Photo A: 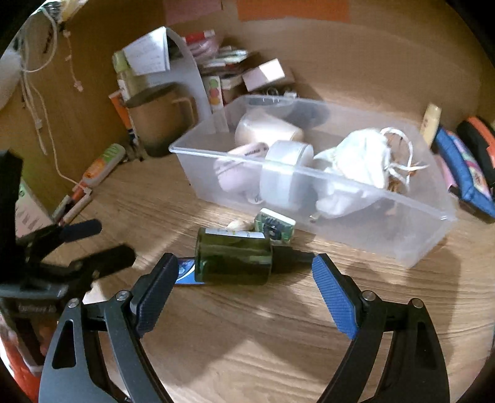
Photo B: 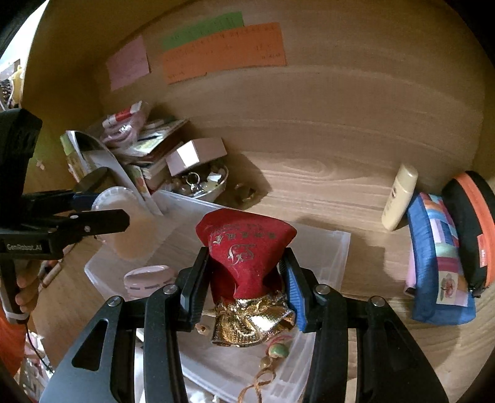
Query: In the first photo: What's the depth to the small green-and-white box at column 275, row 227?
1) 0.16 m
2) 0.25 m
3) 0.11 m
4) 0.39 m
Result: 1)
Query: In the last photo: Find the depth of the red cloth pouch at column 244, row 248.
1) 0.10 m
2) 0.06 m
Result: 1)
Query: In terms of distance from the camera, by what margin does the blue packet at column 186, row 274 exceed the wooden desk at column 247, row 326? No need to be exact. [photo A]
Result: 0.03 m.
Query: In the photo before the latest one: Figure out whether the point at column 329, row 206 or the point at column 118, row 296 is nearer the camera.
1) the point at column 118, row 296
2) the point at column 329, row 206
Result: 1)
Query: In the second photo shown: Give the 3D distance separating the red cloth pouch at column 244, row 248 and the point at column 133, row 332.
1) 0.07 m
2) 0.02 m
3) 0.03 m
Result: 1)
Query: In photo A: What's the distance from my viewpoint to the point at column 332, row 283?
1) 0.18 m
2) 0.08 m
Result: 2)
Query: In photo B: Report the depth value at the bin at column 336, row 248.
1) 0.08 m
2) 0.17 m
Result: 2)
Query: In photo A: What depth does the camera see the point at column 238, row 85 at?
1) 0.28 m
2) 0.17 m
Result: 1)
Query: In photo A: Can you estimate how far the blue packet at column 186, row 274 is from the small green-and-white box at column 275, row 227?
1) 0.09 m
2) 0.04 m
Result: 1)
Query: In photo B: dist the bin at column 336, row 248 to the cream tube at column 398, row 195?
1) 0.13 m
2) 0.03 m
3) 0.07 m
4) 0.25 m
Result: 1)
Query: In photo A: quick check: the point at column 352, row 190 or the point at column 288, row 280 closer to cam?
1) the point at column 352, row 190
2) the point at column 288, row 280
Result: 1)
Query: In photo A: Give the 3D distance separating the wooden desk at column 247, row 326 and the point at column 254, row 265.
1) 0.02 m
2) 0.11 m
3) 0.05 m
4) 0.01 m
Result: 3)
